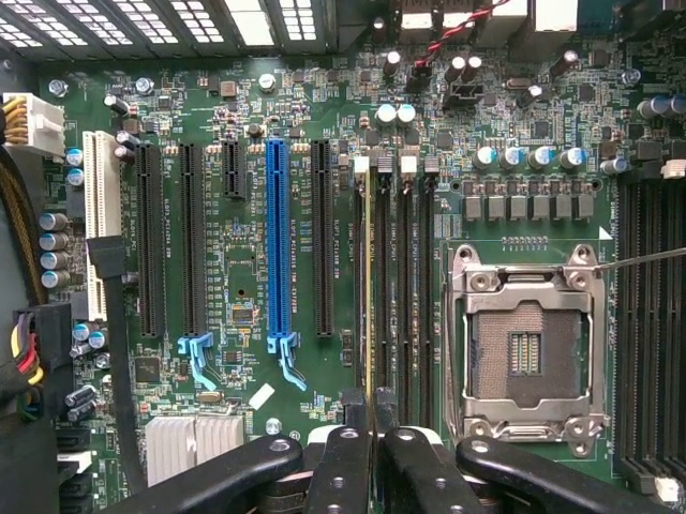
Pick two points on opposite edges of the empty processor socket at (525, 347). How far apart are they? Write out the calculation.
Physical size ≈ 8.4 cm
Edge pixels: (525, 265), (525, 441)
Apparent size = 441 − 265 = 176 px
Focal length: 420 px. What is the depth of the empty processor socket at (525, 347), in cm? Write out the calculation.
Distance = focal length × physical size / apparent size = 420 × 8.4 / 176 = 20.0 cm
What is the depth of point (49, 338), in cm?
18.7
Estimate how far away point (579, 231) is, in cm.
19.9
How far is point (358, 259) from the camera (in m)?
0.20
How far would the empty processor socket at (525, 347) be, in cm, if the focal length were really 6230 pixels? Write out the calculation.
Distance = focal length × physical size / apparent size = 6230 × 8.4 / 176 = 297.3 cm
